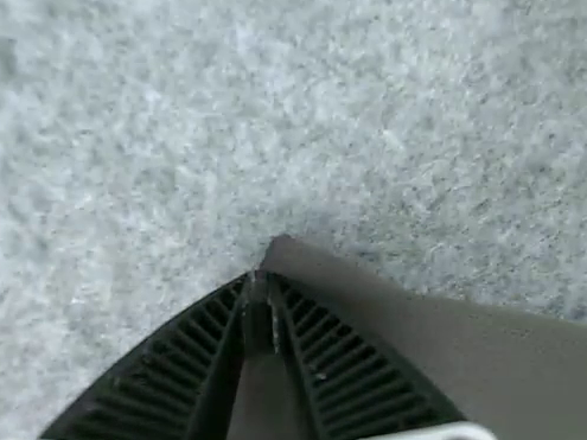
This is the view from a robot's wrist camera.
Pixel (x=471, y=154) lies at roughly 12.1 centimeters from the camera.
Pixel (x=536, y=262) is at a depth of 13.2 centimeters.
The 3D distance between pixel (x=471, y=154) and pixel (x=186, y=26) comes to 6.7 centimeters.
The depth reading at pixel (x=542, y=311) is 13.7 centimeters.
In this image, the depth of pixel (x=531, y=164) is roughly 12.4 centimeters.
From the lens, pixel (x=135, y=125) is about 10.7 centimeters away.
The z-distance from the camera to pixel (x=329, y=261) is 12.4 centimeters.
